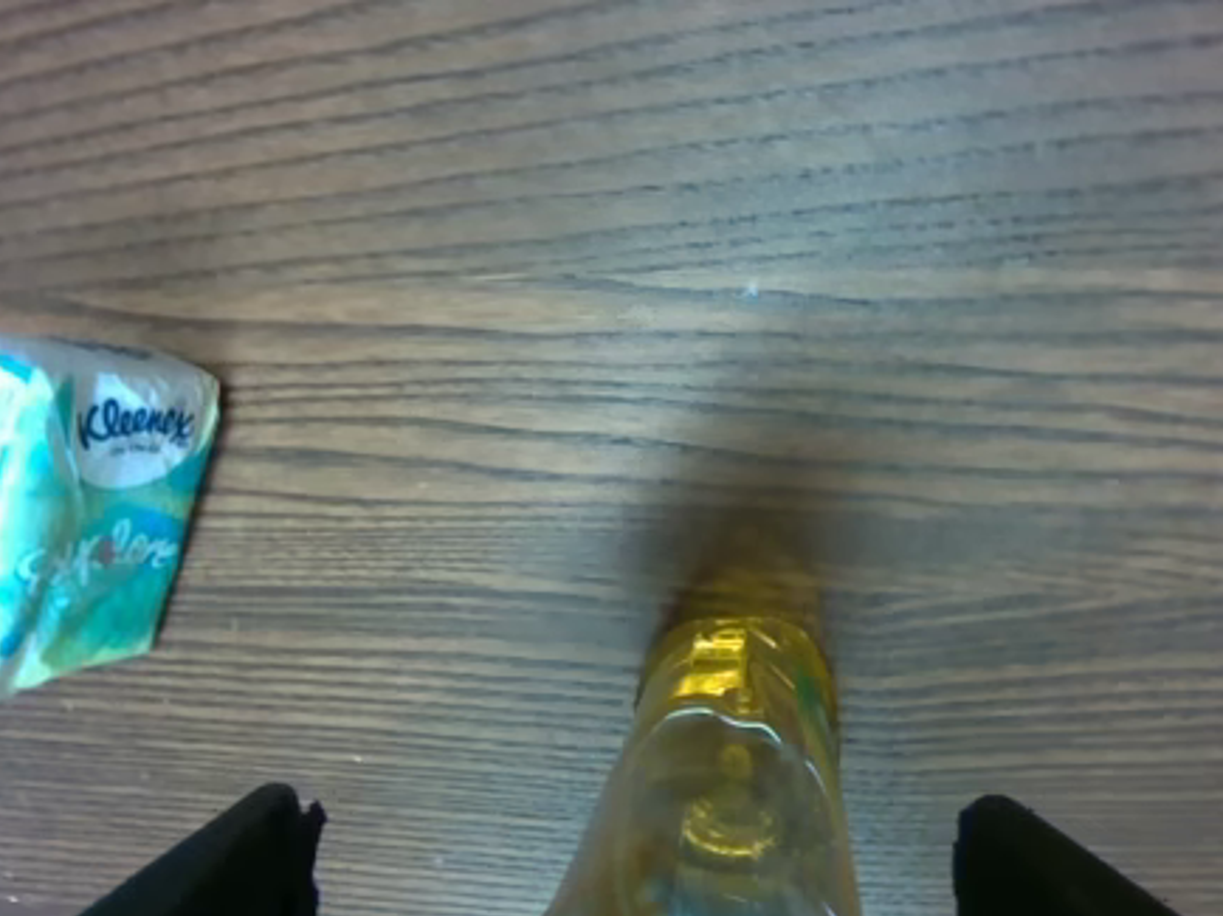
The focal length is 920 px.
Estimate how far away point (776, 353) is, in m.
0.204
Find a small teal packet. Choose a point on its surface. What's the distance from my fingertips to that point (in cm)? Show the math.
Where the fingertips would meet: at (658, 838), depth ≈ 9.5 cm
Small teal packet: at (77, 426), depth ≈ 18.1 cm
Ahead = object depth - fingertip depth = 18.1 - 9.5 = 8.6 cm
Right of the fingertips ≈ -11.6 cm
Down from the fingertips ≈ -5.0 cm
Straight-line distance = √(ahead² + right² + down²) = √(8.6² + (-11.6)² + (-5.0)²) = 15.3 cm
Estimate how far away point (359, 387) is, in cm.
21.7
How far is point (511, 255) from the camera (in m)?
0.209
